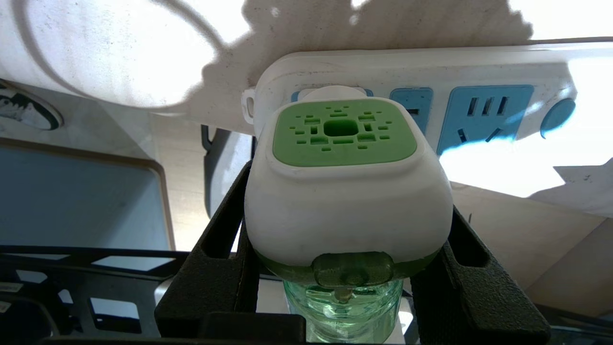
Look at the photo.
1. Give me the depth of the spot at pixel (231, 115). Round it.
Depth: 0.17 m.
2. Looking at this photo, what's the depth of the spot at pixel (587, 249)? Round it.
Depth: 1.23 m.
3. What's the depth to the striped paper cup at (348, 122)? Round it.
I can't tell, because I don't see any striped paper cup.
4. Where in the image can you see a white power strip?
(479, 66)
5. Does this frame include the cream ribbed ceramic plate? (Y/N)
N
